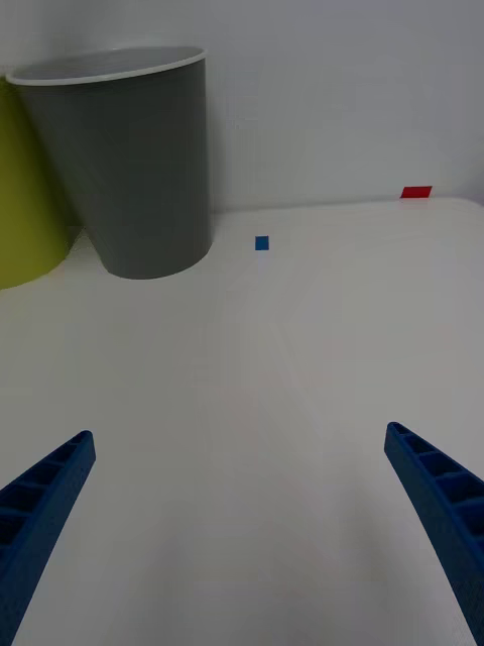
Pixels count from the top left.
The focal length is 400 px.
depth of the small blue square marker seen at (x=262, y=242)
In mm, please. About 560 mm.
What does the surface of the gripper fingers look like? The fingers are blue with a row of ribs and hollow gaps, like the rungs of a ladder.
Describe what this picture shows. Two blue gripper fingers reach over a plain white surface, with a grey bin and a partly visible yellow-green bin at the back left and small blue and red marks farther back.
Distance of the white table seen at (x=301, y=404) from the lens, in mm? About 346 mm.
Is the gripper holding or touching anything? No, nothing
